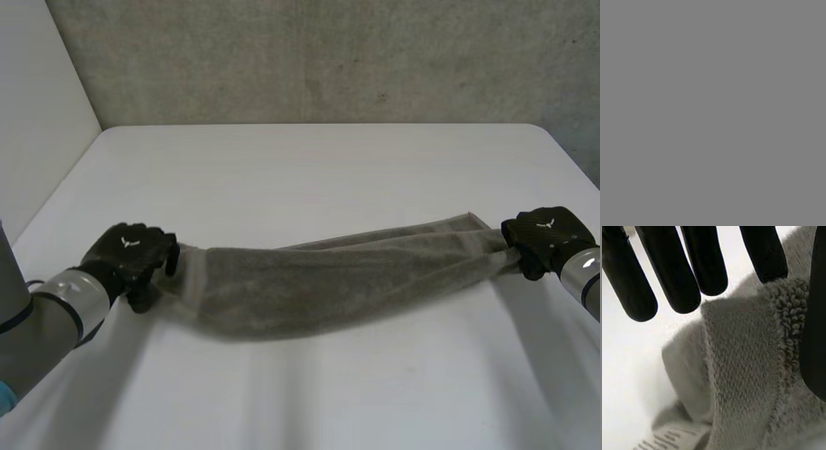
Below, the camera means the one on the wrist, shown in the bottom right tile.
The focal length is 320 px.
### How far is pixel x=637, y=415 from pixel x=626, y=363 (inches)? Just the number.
2.9

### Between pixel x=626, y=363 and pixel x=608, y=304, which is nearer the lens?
pixel x=626, y=363

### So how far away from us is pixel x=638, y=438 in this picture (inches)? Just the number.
9.5

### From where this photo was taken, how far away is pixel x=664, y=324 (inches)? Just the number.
13.5

